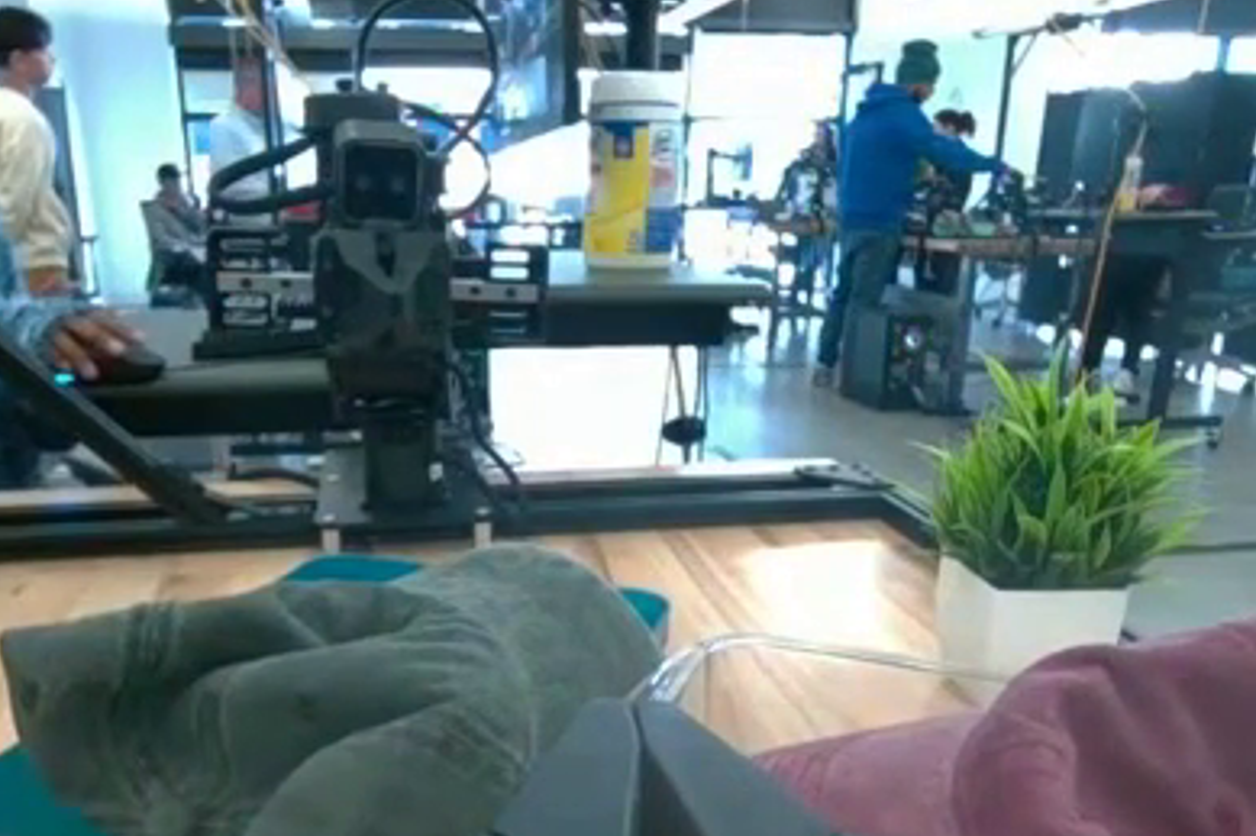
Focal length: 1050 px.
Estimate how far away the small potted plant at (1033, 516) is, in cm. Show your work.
True size: about 11.8 cm
Opposite edges: (934, 520), (1192, 510)
Size in the image = sqrt((1192 - 934)^2 + (520 - 510)^2) = 258 px
Depth = focal length * true size / size in the image = 1050 * 11.8 / 258 = 48.0 cm
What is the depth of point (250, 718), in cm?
31.7
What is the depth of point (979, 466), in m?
0.500
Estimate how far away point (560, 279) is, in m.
1.135
